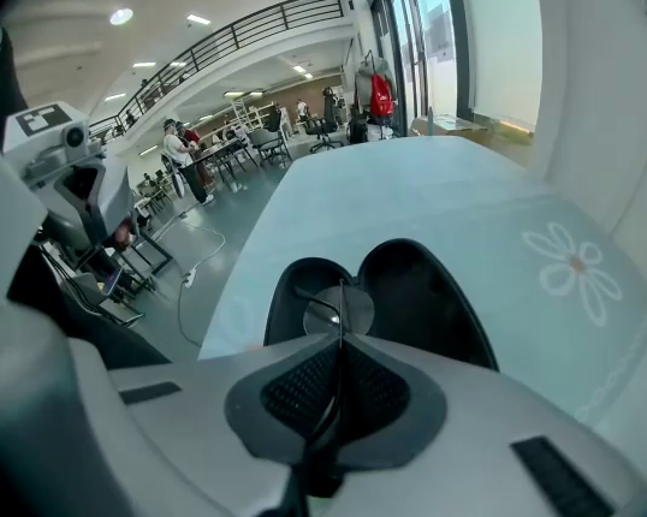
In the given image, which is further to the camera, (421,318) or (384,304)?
(384,304)

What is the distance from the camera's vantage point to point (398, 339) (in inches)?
4.75

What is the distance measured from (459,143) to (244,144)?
424.7cm

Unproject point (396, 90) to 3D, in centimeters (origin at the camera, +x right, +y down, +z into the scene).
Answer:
(96.9, -238.1, 181.3)

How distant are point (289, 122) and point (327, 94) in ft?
5.616

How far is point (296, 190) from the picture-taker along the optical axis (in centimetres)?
37.9

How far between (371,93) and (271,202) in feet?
8.935

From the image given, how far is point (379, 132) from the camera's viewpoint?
7.446 feet

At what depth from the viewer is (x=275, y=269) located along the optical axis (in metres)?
0.225

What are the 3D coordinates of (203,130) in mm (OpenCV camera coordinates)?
(-3386, -3392, 3849)

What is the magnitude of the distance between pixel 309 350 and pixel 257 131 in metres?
3.537

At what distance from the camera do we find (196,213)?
8.645ft

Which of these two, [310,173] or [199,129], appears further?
[199,129]

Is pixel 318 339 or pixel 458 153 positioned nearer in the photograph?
pixel 318 339

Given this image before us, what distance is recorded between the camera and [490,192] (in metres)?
0.212

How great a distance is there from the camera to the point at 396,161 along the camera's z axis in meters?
0.369

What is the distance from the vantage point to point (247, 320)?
0.186 metres
